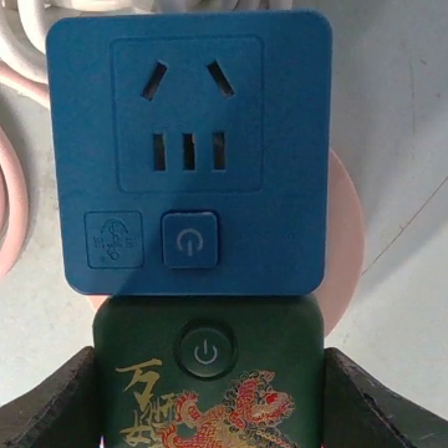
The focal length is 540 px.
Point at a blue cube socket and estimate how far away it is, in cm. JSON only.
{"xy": [189, 93], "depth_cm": 10.9}
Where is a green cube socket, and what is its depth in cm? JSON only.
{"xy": [208, 361], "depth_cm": 12.7}
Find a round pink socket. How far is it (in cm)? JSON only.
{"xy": [332, 295], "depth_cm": 18.9}
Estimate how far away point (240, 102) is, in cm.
10.9
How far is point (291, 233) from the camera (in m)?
0.117
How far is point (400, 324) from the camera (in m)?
0.216
